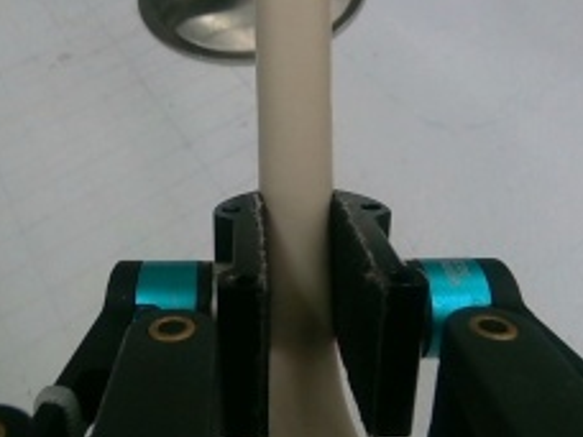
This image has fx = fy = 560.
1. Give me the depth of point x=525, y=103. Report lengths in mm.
301
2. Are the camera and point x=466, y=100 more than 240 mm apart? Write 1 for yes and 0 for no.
1
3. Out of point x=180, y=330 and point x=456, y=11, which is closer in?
point x=180, y=330
